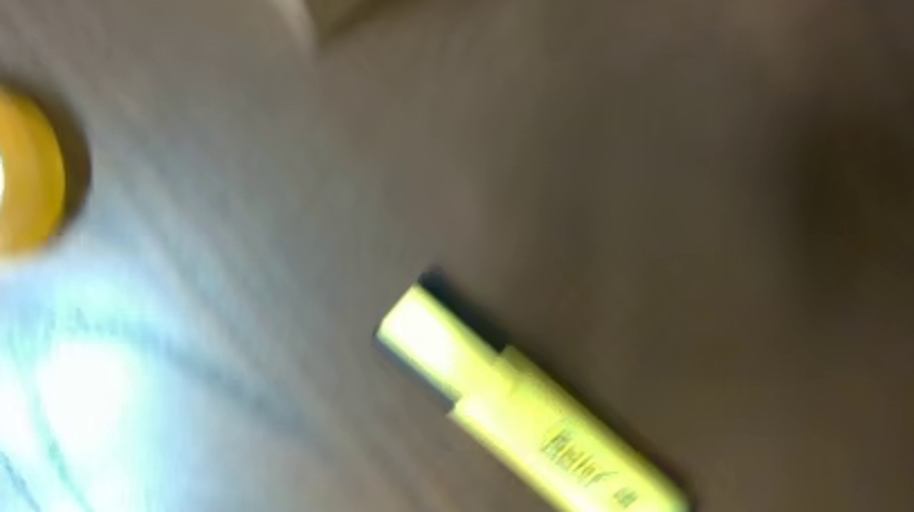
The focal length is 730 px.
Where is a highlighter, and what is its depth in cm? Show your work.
Position in the image: (513, 409)
Edges: (504, 462), (565, 393)
Apparent size = √((565 − 504)² + (462 − 393)²) = 92 px
Real size ≈ 2.8 cm
Distance = focal length × real size / apparent size = 730 × 2.8 / 92 = 22.2 cm
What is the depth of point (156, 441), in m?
0.231
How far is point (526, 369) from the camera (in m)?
0.221
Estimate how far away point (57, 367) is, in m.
0.227
